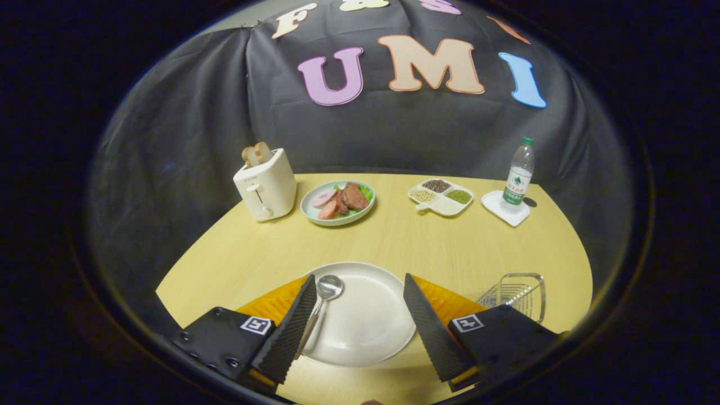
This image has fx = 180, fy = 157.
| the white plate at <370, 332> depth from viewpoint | 21 cm |
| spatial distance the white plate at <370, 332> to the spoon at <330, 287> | 11 cm |
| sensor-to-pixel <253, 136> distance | 79 cm |
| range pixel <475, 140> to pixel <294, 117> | 75 cm |
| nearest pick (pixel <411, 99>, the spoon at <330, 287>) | The spoon at <330, 287> |
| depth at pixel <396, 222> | 44 cm |
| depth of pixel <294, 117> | 68 cm |
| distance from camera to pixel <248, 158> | 46 cm |
